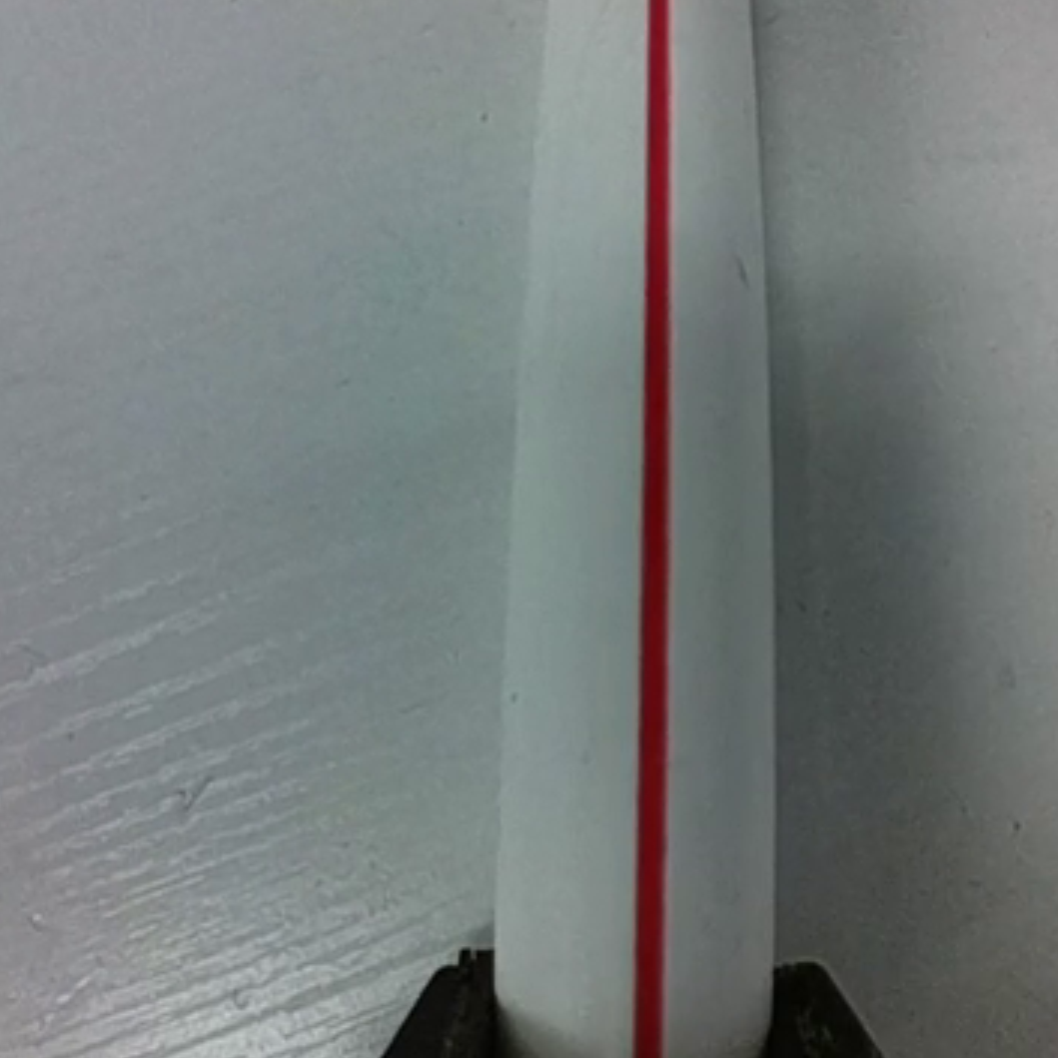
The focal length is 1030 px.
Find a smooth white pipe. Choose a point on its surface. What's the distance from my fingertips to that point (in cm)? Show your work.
Where the fingertips would meet: pixel (645, 1010), depth ≈ 9.4 cm
Smooth white pipe: pixel (633, 957), depth ≈ 9.0 cm
Ahead = object depth - fingertip depth = 9.0 - 9.4 = -0.4 cm
Right of the fingertips ≈ -0.1 cm
Down from the fingertips ≈ -0.8 cm
Total distance = sqrt(ahead^2 + right^2 + down^2) = sqrt((-0.4)^2 + (-0.1)^2 + (-0.8)^2) = 0.9 cm
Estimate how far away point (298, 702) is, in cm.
10.4
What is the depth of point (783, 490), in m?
0.115
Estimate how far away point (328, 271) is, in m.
0.119
